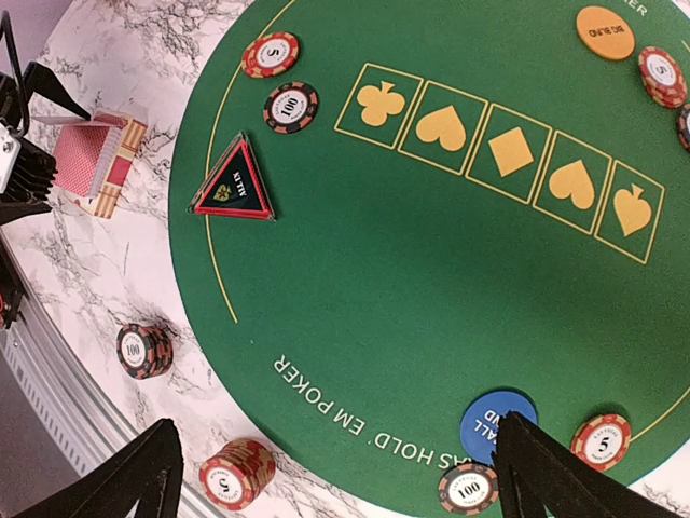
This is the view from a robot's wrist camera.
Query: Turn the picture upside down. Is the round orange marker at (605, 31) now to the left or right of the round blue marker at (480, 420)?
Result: left
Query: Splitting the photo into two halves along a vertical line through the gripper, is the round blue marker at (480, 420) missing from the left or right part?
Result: left
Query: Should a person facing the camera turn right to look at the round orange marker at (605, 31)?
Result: no
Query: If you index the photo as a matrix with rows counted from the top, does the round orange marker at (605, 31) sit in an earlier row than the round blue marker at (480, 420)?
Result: yes
